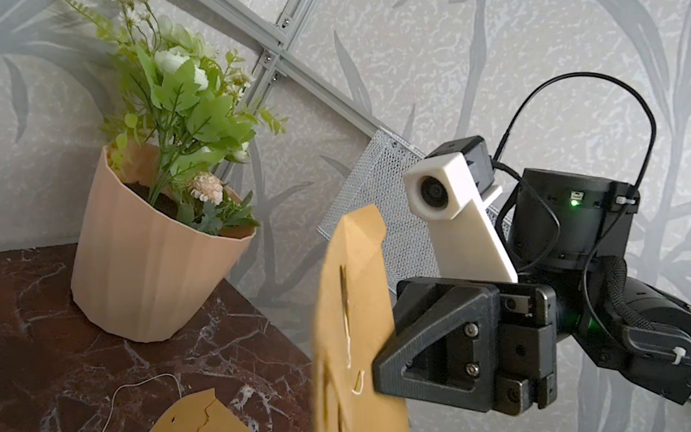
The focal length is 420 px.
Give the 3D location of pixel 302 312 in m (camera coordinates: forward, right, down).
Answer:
(0.812, -0.086, 0.183)

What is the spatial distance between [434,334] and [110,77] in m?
0.55

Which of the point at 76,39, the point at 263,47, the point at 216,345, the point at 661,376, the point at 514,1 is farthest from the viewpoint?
the point at 263,47

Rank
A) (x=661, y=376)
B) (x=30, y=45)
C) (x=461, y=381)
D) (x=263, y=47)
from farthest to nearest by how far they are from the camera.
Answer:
(x=263, y=47) → (x=30, y=45) → (x=661, y=376) → (x=461, y=381)

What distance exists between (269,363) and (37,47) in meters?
0.49

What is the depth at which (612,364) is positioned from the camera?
0.981ft

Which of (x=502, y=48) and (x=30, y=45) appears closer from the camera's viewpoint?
(x=30, y=45)

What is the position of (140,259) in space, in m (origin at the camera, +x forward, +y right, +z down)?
(0.453, -0.230, 0.047)

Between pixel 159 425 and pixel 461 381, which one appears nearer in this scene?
pixel 461 381

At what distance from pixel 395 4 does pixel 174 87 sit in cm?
43.9

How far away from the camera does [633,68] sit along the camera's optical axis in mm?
638

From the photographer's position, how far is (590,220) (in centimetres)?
28.7

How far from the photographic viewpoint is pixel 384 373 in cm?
19.9

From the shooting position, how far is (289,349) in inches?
27.92

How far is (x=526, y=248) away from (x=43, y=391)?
46.3cm

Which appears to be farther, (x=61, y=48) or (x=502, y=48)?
(x=502, y=48)

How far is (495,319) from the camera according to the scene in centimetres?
24.2

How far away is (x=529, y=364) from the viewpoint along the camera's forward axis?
9.15 inches

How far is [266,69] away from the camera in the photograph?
78.7 centimetres

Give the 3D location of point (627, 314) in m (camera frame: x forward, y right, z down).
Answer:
(0.294, 0.195, 0.065)

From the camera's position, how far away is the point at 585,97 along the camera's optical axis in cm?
65.8

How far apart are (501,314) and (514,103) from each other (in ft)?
1.71

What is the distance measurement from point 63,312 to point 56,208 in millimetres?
170
